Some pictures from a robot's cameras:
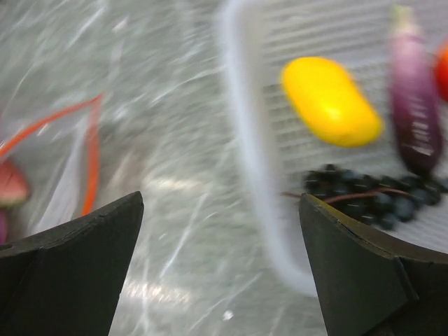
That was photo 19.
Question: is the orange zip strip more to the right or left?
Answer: left

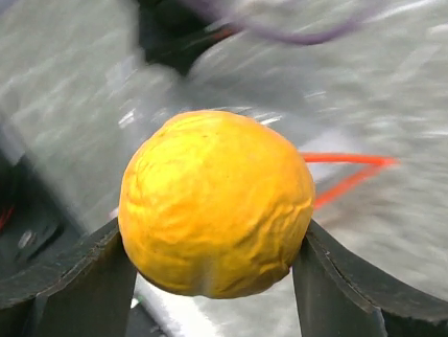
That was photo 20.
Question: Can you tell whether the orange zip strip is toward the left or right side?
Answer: right

